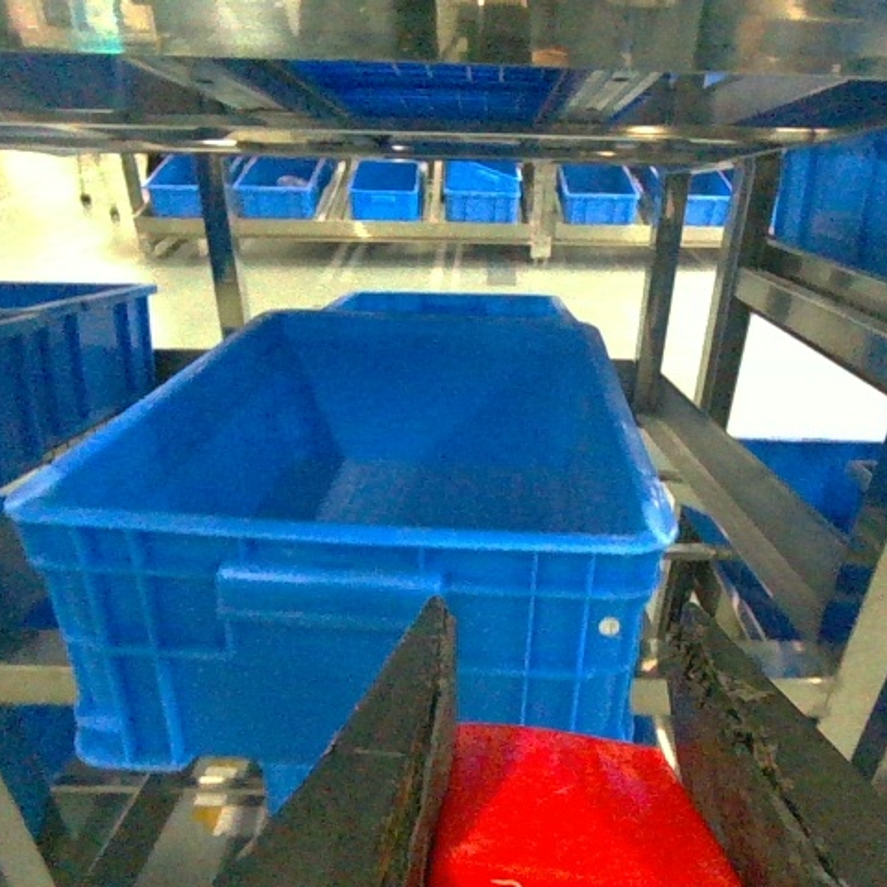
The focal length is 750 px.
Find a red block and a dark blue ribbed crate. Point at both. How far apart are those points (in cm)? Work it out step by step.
Red block: pixel (555, 814), depth ≈ 7.8 cm
Dark blue ribbed crate: pixel (352, 499), depth ≈ 71.8 cm
Offset across the image ≈ 14.0 cm
Depth offset = 71.8 − 7.8 = 64.0 cm
Straight-line distance = √(offset across the image² + depth offset²) = √(14.0² + 64.0²) = 65.5 cm
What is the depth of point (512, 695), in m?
0.373
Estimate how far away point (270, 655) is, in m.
0.368
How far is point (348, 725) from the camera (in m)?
0.074
